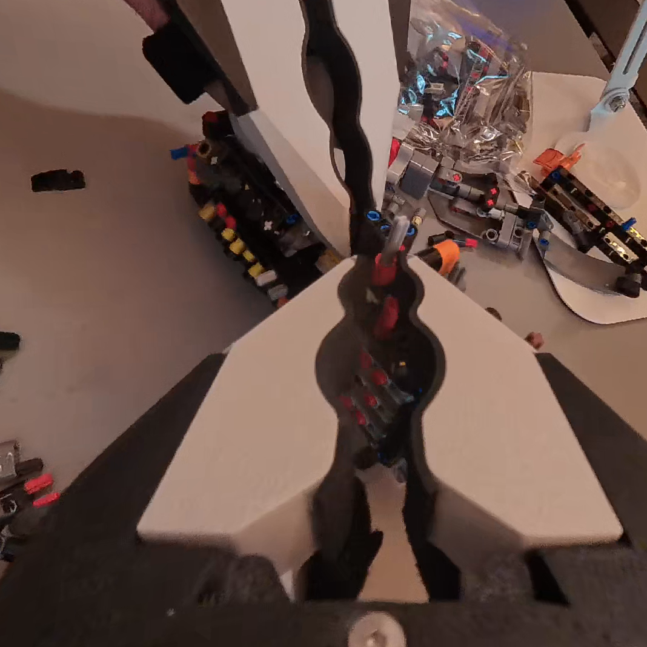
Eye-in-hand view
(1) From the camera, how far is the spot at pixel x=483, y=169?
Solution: ~11.8 inches
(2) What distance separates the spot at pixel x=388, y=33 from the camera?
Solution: ~6.7 inches
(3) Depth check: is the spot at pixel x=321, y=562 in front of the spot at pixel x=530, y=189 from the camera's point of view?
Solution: Yes
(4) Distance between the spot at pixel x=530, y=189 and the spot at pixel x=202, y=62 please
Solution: ~9.5 inches
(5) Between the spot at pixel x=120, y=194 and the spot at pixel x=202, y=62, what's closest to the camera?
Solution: The spot at pixel x=202, y=62
